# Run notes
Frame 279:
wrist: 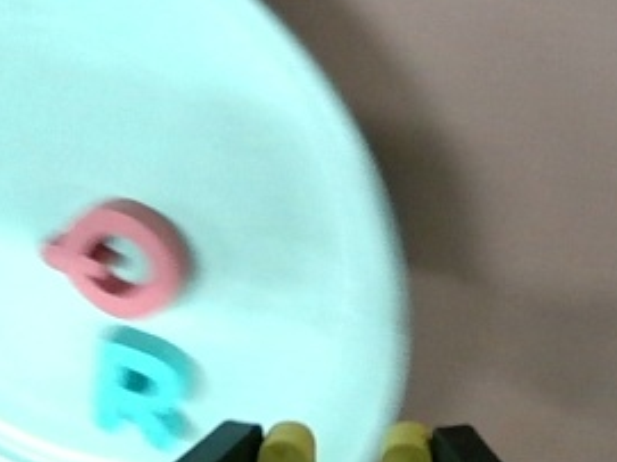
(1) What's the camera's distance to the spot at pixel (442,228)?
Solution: approximately 219 millimeters
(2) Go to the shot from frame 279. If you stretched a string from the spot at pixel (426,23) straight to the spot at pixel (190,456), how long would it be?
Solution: approximately 107 millimeters
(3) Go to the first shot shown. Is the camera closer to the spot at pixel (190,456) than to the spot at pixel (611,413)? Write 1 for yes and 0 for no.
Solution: 1
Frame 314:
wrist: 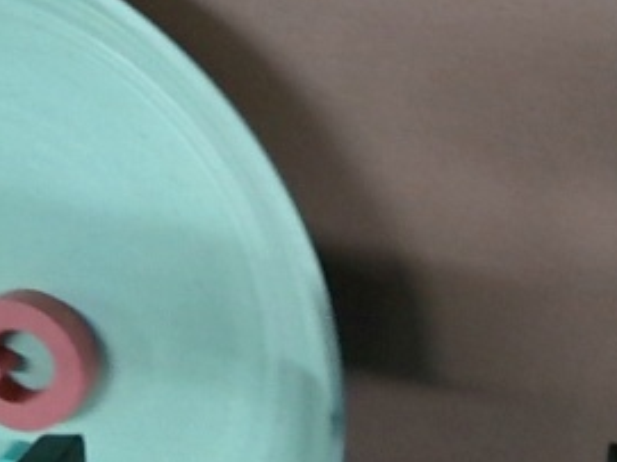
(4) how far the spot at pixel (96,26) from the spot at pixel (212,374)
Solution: approximately 83 millimeters
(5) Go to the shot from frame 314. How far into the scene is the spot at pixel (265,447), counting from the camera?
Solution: approximately 211 millimeters
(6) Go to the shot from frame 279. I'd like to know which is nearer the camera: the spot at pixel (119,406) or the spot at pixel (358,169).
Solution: the spot at pixel (358,169)
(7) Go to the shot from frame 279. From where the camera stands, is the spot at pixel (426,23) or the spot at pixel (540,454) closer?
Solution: the spot at pixel (426,23)
